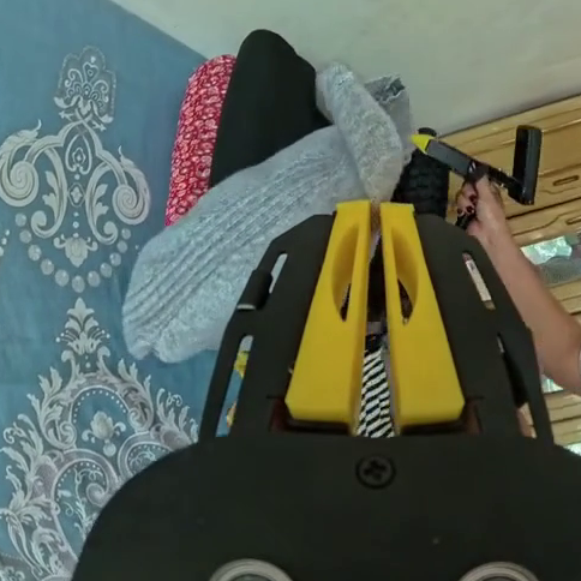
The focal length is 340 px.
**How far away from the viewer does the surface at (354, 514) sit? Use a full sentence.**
Seen from the camera, the surface at (354, 514) lies at a depth of 4.9 centimetres.

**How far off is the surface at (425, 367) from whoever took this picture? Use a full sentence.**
Seen from the camera, the surface at (425, 367) lies at a depth of 7.1 centimetres.

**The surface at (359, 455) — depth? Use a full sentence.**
The surface at (359, 455) has a depth from the camera of 5.5 centimetres.

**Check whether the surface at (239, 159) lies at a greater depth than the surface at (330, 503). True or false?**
True.

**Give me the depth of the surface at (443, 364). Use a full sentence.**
Measured from the camera, the surface at (443, 364) is 7.0 centimetres away.

